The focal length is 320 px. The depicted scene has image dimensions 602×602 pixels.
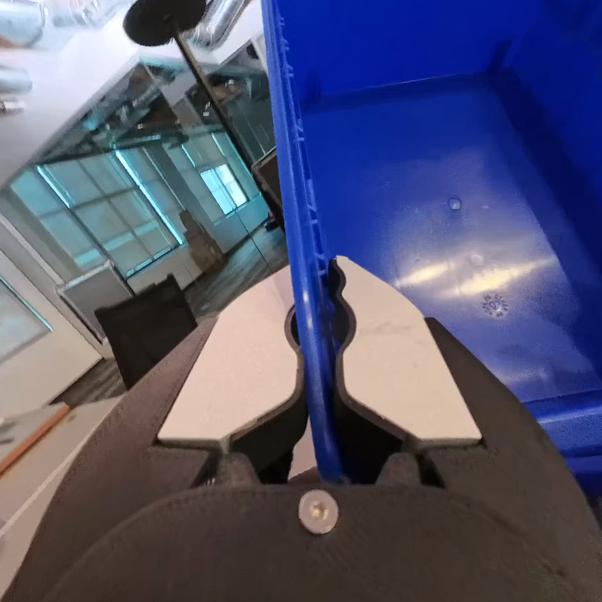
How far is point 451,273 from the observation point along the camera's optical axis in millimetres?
194

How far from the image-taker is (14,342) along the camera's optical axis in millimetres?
4191

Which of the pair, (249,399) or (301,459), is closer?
(249,399)

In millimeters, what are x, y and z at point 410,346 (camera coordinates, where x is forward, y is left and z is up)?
(83, -29, -12)

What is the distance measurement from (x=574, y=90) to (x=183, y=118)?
189.30 inches

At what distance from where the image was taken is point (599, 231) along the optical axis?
7.33 inches

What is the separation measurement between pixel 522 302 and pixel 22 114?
4.597 meters

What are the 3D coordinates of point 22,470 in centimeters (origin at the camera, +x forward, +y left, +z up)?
(114.6, 92.1, -56.2)

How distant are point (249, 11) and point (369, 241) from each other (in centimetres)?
430.2

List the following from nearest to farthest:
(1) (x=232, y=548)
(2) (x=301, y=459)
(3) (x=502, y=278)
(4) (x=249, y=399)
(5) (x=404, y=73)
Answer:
(1) (x=232, y=548)
(4) (x=249, y=399)
(3) (x=502, y=278)
(5) (x=404, y=73)
(2) (x=301, y=459)

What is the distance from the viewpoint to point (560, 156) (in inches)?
8.15

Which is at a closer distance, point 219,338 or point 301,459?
point 219,338

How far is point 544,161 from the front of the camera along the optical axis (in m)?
0.211

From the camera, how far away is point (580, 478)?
226mm

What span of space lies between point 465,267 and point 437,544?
0.180m

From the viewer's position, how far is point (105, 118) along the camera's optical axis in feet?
14.067

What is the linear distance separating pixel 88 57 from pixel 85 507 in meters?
3.866

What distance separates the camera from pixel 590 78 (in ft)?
0.604

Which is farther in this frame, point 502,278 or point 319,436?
point 502,278

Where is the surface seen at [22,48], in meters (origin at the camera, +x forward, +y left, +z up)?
(2.896, 2.442, 2.228)

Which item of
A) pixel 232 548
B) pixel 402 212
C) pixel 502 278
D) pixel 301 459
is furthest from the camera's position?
pixel 301 459

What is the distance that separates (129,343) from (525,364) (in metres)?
1.262

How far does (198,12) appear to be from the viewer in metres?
1.501
